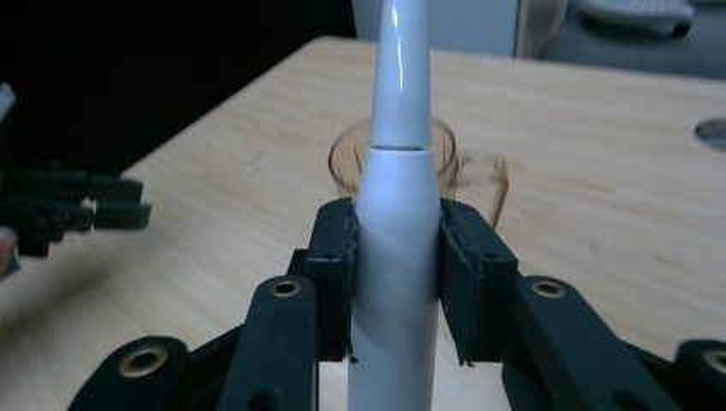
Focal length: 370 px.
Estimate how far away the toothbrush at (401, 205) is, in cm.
9.0
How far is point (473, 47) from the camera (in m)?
1.446
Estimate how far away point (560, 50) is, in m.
1.563
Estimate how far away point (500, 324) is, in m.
0.075
